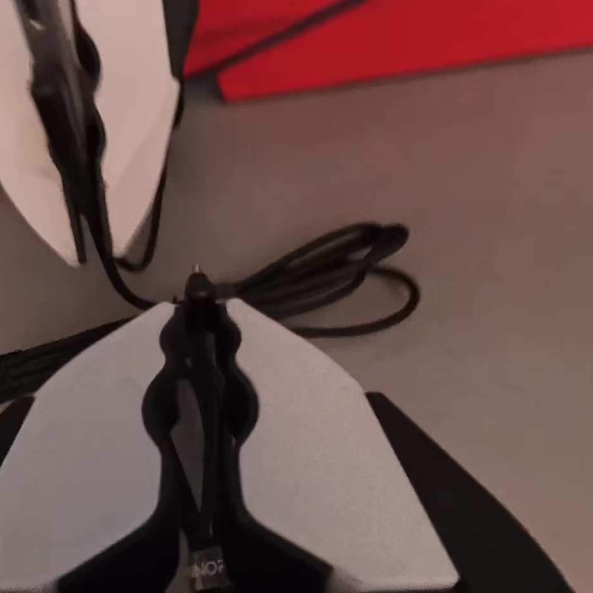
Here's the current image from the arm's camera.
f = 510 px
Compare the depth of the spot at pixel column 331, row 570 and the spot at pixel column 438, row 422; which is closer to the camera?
spot at pixel column 331, row 570
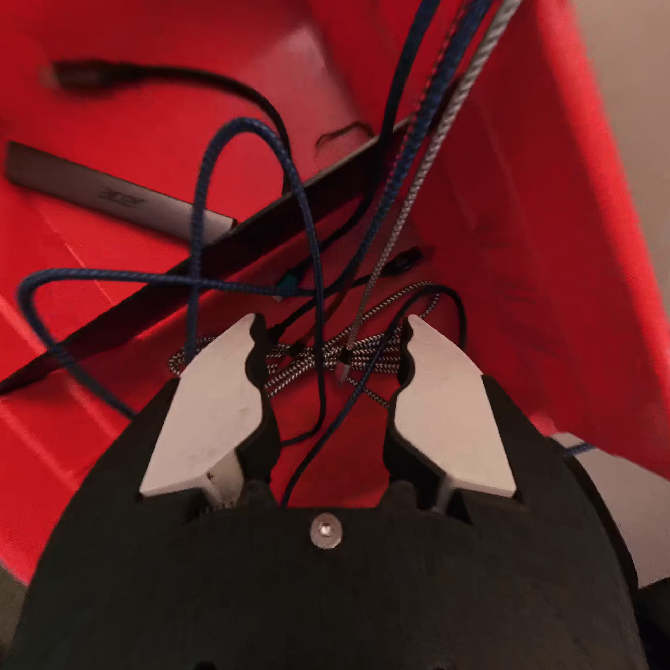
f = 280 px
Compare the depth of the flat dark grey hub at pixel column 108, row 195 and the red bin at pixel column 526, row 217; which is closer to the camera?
red bin
